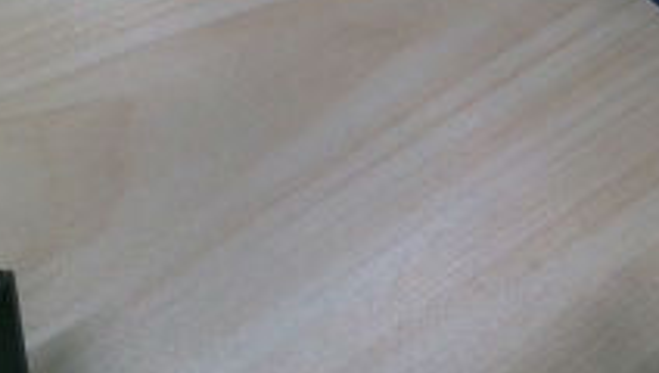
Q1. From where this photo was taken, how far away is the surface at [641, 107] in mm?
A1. Approximately 128 millimetres.

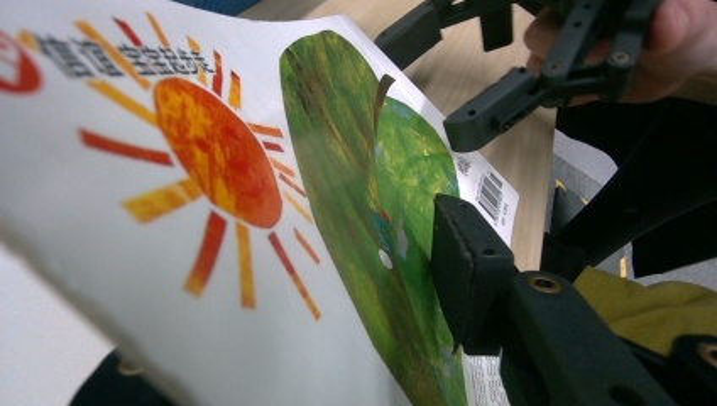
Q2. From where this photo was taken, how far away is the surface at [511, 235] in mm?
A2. Approximately 196 millimetres.

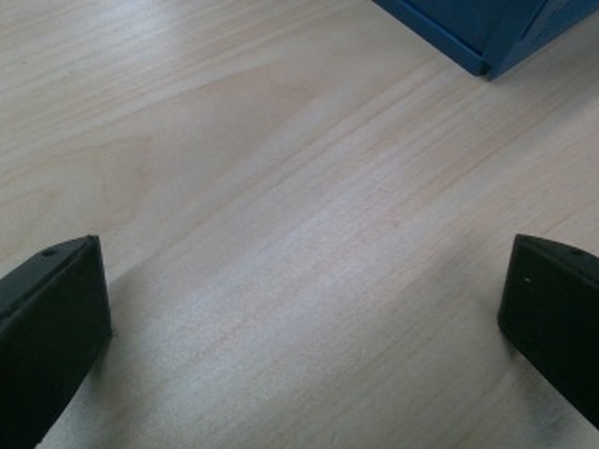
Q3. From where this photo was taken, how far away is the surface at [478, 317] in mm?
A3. Approximately 102 millimetres.

